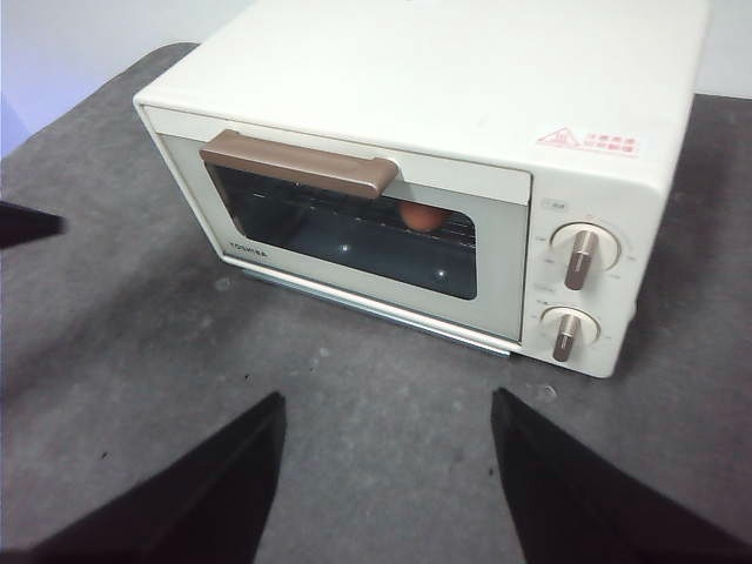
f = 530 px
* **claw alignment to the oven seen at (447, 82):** right by 3.9 centimetres; up by 6.7 centimetres
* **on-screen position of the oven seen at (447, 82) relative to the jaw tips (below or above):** above
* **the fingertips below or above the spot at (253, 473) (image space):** above
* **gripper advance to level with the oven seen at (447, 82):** 25.3 centimetres
